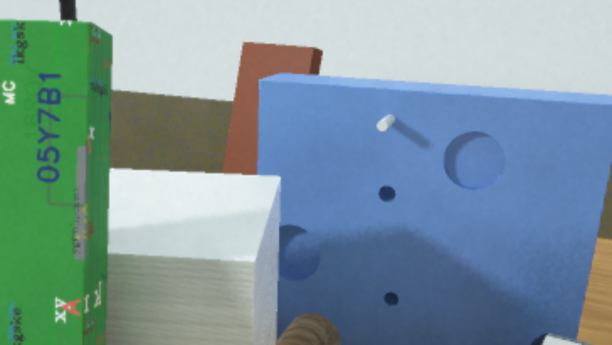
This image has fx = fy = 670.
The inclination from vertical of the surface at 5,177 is 15°.
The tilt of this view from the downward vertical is 75°.
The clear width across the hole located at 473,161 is 1.1 inches.
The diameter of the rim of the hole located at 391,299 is 0.3 inches.
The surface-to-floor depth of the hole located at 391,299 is 0.4 inches.
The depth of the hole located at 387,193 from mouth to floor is 0.4 inches.
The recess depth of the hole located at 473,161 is 0.2 inches.
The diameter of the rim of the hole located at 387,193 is 0.3 inches.
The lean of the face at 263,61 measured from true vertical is 14°.
